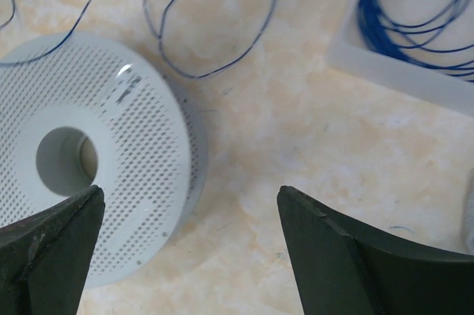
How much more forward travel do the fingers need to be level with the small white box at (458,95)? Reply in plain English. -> The along-axis distance from the fingertips to the small white box at (458,95) works out to 8.1 cm.
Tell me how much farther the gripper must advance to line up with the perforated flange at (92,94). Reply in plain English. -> Looking down the gripper's axis, the fingertips are behind the perforated flange at (92,94) by 9.7 cm.
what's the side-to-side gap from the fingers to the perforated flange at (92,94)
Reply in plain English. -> The left/right displacement of the perforated flange at (92,94) relative to the tool tip is 7.7 cm left.
